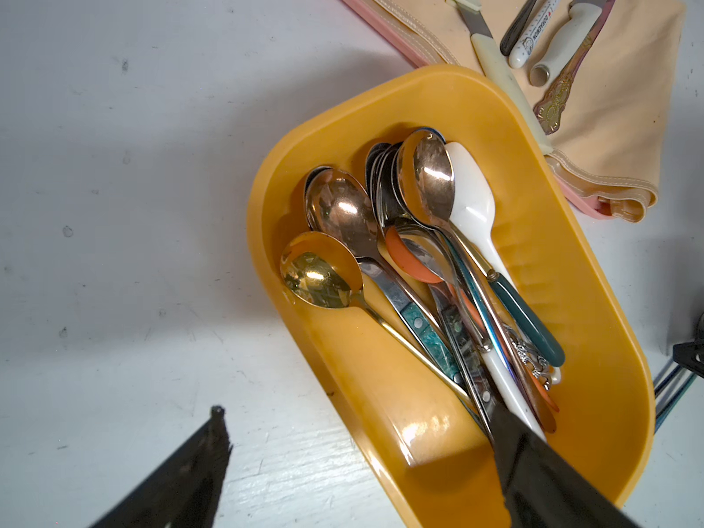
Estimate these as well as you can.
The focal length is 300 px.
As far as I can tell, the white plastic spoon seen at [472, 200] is 195 millimeters from the camera.
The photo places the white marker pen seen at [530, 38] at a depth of 239 millimeters.
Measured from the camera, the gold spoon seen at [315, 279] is 158 millimeters away.
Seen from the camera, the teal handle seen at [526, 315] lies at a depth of 203 millimeters.
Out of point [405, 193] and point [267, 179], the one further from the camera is point [405, 193].
